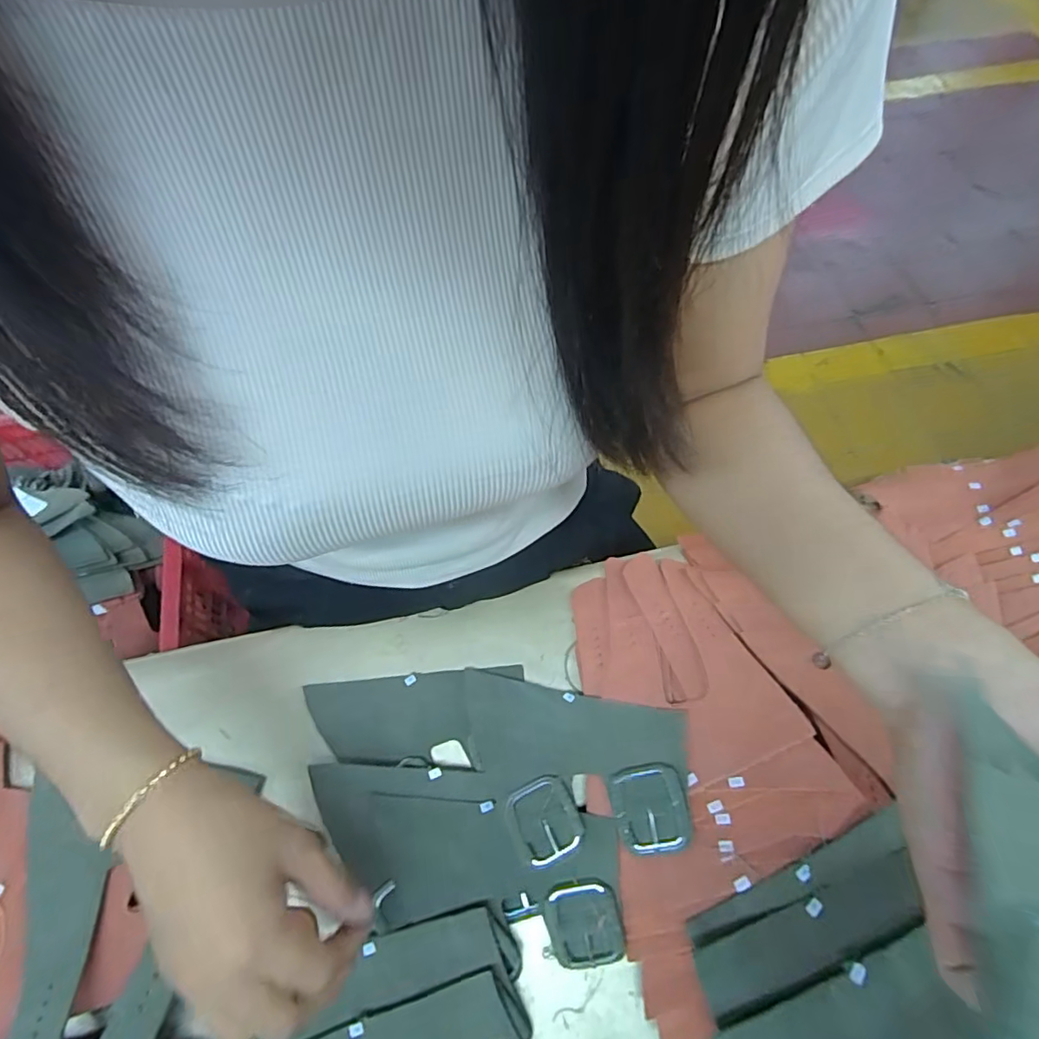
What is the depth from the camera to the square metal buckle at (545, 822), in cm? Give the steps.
Edges: (527, 784), (562, 858)
Real span across the line of sight ≈ 5.2 cm
Apparent span = √((562 − 527)² + (858 − 784)²) = 82 px
Focal length ≈ 550 px
Distance = focal length × real span / apparent span = 550 × 5.2 / 82 = 34.9 cm
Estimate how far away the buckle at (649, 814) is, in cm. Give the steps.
Edges: (643, 765), (661, 853)
Real span across the line of sight ≈ 5.5 cm
Apparent span = √((661 − 643)² + (853 − 765)²) = 90 px
Distance = focal length × real span / apparent span = 550 × 5.5 / 90 = 33.6 cm
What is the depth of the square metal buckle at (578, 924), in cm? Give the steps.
Edges: (583, 883), (583, 968)
Real span across the line of sight ≈ 5.2 cm
Apparent span = 968 − 883 = 85 px
Distance = focal length × real span / apparent span = 550 × 5.2 / 85 = 33.6 cm
